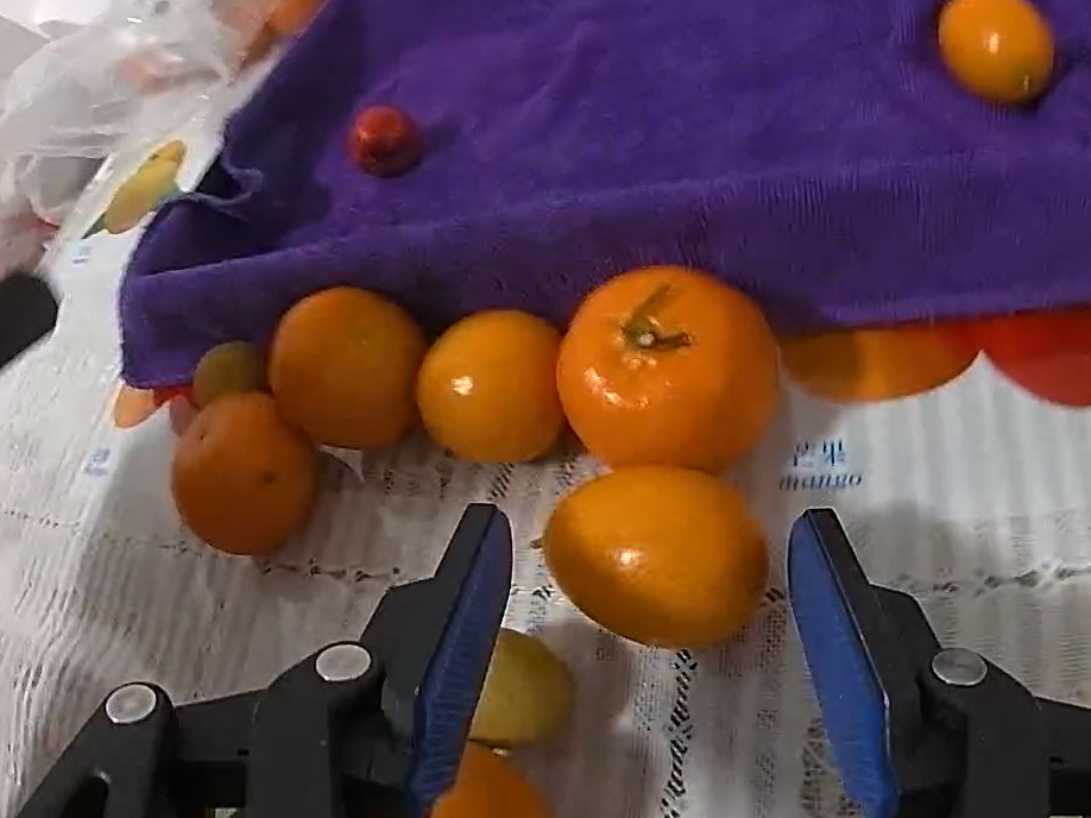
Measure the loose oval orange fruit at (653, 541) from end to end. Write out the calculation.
Physical span ≈ 3.0 cm
Endpoints: (653, 465), (653, 647)
Span in pixels = 647 − 465 = 182 px
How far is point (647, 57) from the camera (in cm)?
24.0
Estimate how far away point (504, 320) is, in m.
0.152
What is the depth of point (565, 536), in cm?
11.8
